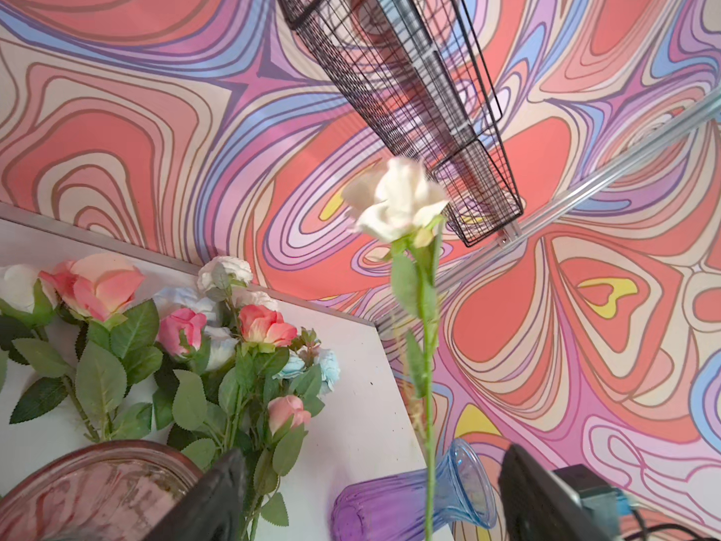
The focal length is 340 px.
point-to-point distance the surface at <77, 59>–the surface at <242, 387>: 14.3 inches
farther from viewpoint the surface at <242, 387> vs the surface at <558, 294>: the surface at <558, 294>
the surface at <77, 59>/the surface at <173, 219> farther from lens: the surface at <173, 219>
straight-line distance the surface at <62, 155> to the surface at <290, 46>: 11.2 inches
